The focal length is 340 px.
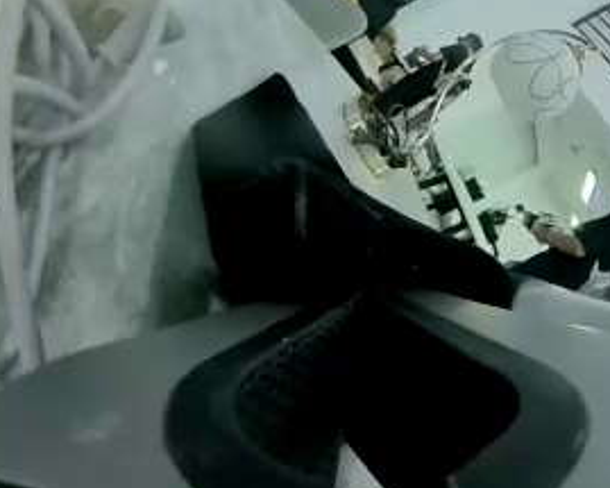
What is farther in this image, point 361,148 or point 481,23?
point 481,23

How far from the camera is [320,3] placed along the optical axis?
904mm

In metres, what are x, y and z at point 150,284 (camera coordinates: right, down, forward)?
(-0.074, 0.022, 0.170)

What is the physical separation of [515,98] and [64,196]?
1.623 ft

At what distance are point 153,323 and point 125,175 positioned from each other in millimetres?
74

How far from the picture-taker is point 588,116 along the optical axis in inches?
113.81

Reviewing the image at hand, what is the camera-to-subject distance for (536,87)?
35.1 cm

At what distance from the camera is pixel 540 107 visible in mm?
370

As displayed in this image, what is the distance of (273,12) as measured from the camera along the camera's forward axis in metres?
0.41

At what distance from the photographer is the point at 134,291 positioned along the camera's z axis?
0.532 ft

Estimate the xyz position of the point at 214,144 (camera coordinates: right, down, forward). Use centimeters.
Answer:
(-6.3, -6.4, 22.5)

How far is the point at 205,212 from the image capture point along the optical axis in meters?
0.21

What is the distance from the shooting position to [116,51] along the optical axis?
0.11m

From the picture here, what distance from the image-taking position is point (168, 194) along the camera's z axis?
0.19 metres

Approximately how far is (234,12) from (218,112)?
0.534 ft

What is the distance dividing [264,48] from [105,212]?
0.28 m

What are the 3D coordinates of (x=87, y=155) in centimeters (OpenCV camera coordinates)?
(-10.8, -3.6, 15.5)

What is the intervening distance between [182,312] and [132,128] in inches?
4.06

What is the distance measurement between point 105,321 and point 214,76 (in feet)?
0.67
